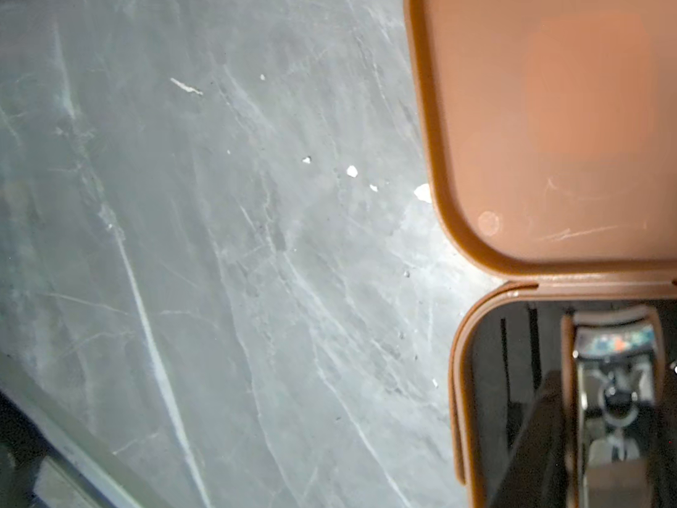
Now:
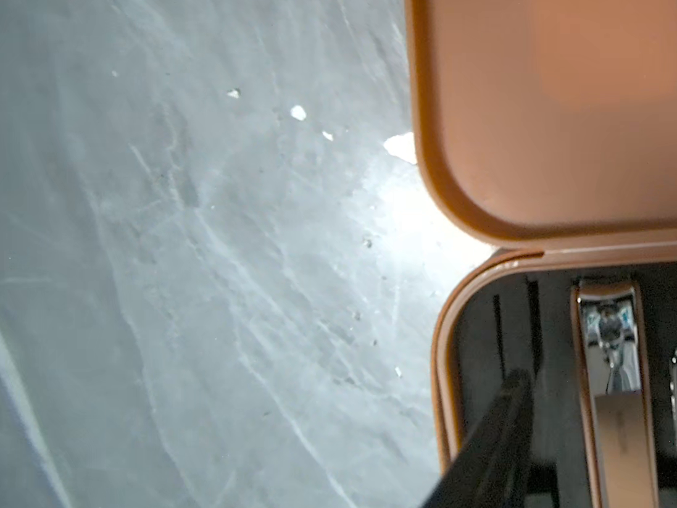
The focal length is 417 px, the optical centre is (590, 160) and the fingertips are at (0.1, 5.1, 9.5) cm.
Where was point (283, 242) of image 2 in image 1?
[345, 275]
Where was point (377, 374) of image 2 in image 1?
[419, 385]
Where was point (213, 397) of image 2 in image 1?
[300, 404]
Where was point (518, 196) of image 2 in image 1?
[516, 229]
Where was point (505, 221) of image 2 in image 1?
[507, 251]
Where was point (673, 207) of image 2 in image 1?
[648, 249]
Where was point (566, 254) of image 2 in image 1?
[556, 287]
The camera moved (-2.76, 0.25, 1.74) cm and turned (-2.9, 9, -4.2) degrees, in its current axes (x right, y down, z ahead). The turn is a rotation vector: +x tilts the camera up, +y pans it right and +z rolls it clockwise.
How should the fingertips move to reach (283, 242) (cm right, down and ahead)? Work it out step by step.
Match in image 1: (345, 275)
Lens distortion: small
With the camera's turn undone = (345, 275) rotated by (2.9, -9, 4.2) degrees = (243, 242)
Parallax in x = 243 − 283 = -40 px
Pixels from centre = 243 − 590 = -347 px
Depth = (focal length × move right − pixels from centre × move ahead) ÷ parallax = (417 × (-2.76) − (-347) × 1.74) ÷ (-40) = (-1150.92 − (-603.78)) ÷ (-40) = -547.14 ÷ (-40) = 13.7 cm
Right of the camera ≈ -10.1 cm
Down from the camera ≈ 2.5 cm
From the fingertips = (right, down, depth) − fingertips = (-10.1, 2.5, 13.7) − (0.1, 5.1, 9.5) = (-10.2, -2.6, 4.2) cm
Is that point where the fingertips would close? no
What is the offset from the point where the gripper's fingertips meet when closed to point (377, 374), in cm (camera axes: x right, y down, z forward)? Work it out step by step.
Match in image 1: (419, 385)
Lens distortion: small
With the camera's turn undone = (419, 385) rotated by (2.9, -9, 4.2) degrees = (326, 360)
Parallax in x = 326 − 377 = -51 px
Pixels from centre = 326 − 590 = -264 px
Depth = (focal length × move right − pixels from centre × move ahead) ÷ parallax = (417 × (-2.76) − (-264) × 1.74) ÷ (-51) = (-1150.92 − (-459.36)) ÷ (-51) = -691.56 ÷ (-51) = 13.6 cm
Right of the camera ≈ -7.0 cm
Down from the camera ≈ 6.5 cm
From the fingertips = (right, down, depth) − fingertips = (-7.0, 6.5, 13.6) − (0.1, 5.1, 9.5) = (-7.1, 1.4, 4.1) cm
Is that point where the fingertips would close? no
